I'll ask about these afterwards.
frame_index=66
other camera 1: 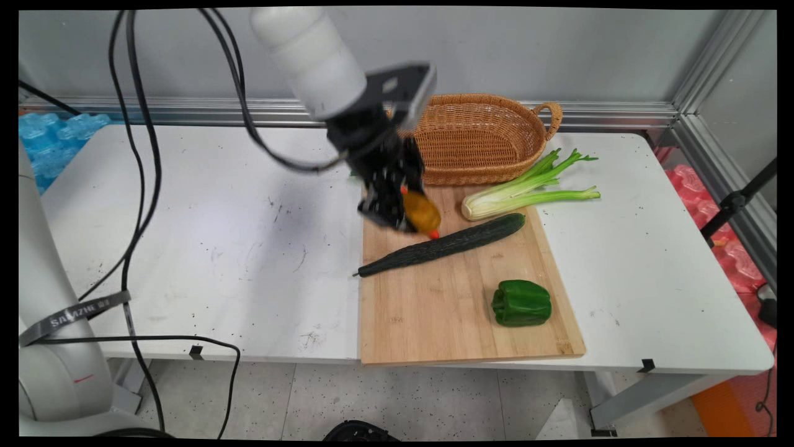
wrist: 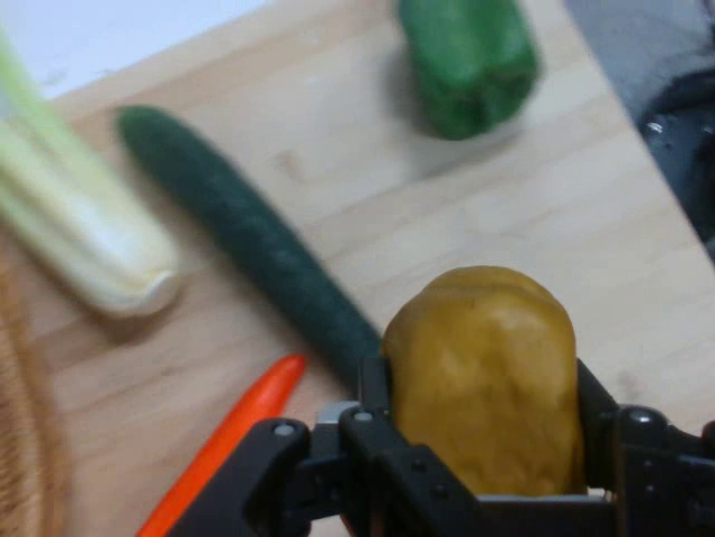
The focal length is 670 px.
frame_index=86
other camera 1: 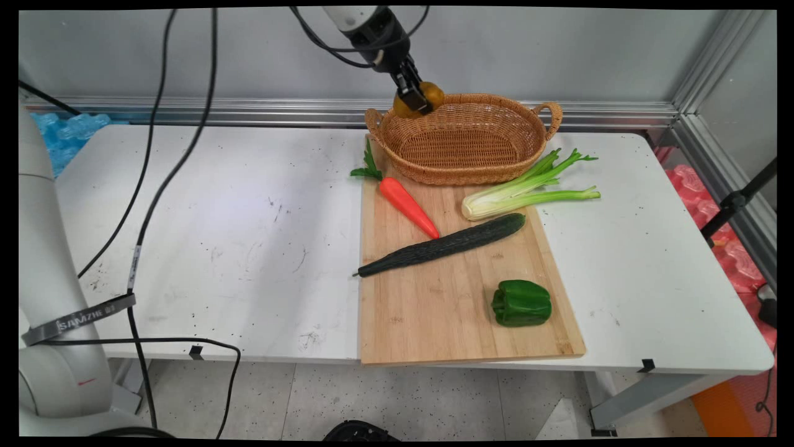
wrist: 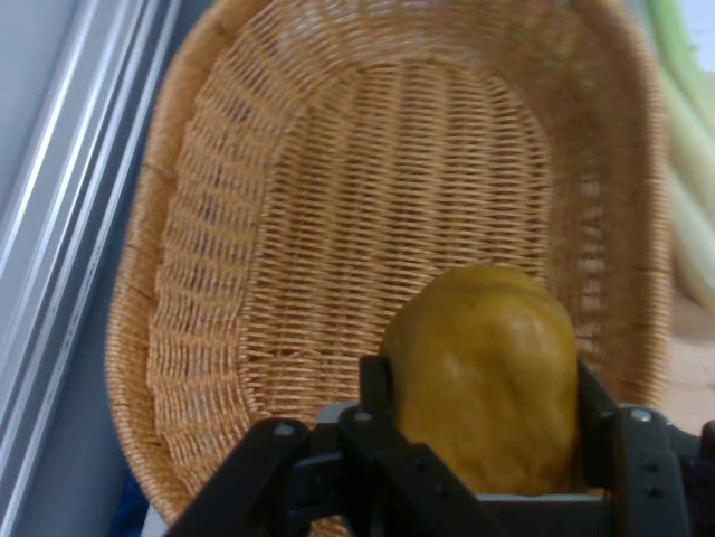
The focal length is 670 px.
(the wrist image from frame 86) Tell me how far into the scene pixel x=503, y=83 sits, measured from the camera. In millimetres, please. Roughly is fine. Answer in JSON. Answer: {"estimate_mm": 416}
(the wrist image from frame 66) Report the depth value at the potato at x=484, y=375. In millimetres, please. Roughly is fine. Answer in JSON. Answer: {"estimate_mm": 148}
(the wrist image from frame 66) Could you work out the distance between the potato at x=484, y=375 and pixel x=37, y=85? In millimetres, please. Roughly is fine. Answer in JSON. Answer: {"estimate_mm": 378}
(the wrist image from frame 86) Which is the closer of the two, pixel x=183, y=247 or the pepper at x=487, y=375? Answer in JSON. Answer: {"estimate": "pepper at x=487, y=375"}
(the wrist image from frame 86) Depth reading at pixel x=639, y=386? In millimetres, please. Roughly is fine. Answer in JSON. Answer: {"estimate_mm": 293}
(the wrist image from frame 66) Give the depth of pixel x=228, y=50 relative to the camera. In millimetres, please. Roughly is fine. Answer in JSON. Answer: {"estimate_mm": 413}
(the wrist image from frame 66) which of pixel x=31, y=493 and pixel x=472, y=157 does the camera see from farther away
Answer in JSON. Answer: {"estimate": "pixel x=472, y=157"}
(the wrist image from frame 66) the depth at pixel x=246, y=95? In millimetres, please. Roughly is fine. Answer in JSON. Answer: {"estimate_mm": 406}
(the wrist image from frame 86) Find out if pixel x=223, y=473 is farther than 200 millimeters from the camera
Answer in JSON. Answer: {"estimate": false}
